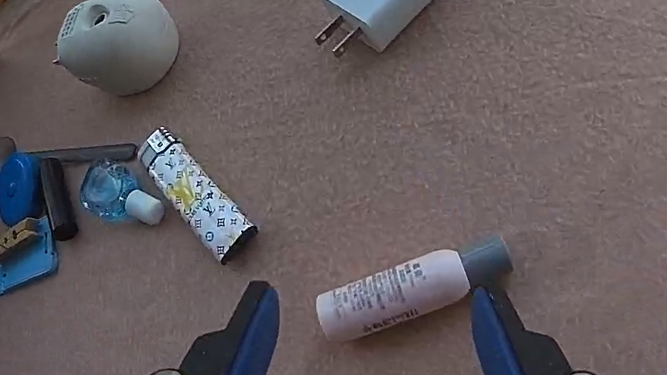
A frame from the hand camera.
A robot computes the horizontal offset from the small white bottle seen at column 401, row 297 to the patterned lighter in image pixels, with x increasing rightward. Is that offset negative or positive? Negative.
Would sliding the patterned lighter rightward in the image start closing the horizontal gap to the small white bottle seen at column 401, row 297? Yes.
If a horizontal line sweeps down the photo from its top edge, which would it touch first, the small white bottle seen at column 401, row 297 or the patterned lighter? The patterned lighter.
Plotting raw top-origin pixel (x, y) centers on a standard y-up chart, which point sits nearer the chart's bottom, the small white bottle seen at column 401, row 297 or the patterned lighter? The patterned lighter.
